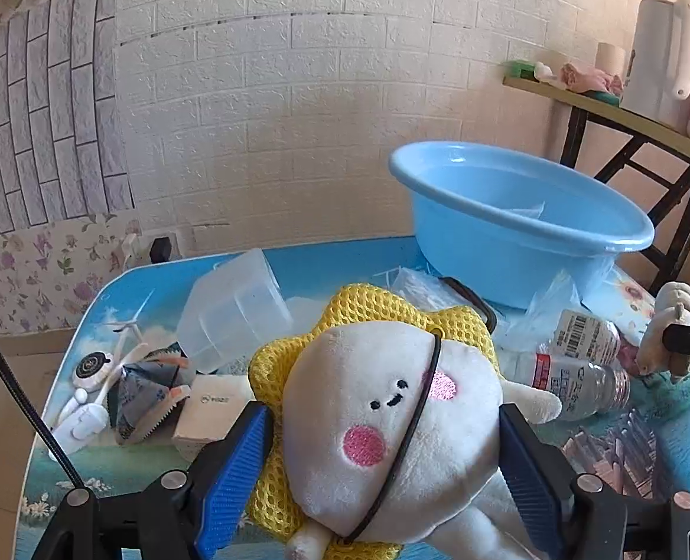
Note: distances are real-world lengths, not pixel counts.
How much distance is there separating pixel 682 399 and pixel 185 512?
1.076 feet

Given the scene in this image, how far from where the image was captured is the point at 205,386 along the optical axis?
7.14 inches

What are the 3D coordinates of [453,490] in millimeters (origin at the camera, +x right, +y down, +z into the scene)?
(29, 58, 85)

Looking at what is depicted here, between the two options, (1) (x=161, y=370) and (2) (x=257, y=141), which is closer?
(1) (x=161, y=370)

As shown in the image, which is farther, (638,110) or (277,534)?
(638,110)

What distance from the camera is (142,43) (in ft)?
1.830

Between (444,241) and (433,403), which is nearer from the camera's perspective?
(433,403)

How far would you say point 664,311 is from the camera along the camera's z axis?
0.609 feet

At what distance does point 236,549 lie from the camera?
0.128 m

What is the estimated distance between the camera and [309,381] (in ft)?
0.335

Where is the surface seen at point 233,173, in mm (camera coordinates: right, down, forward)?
(-255, -243, 772)

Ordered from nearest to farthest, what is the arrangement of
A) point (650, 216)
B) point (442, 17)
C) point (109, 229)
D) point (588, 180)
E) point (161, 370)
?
point (161, 370) < point (588, 180) < point (650, 216) < point (442, 17) < point (109, 229)

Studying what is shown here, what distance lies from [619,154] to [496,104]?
322mm

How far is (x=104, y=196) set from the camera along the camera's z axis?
733 mm

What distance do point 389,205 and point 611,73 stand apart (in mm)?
647

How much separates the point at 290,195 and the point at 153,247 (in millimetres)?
355

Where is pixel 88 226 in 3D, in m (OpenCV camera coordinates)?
(-0.669, -0.152, 0.763)

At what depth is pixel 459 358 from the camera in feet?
0.357

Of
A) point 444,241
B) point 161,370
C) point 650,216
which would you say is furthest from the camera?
point 650,216

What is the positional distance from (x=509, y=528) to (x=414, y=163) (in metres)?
0.323

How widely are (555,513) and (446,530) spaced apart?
0.046 metres

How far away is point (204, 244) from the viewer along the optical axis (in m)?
0.857

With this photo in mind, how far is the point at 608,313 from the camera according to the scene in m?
0.277
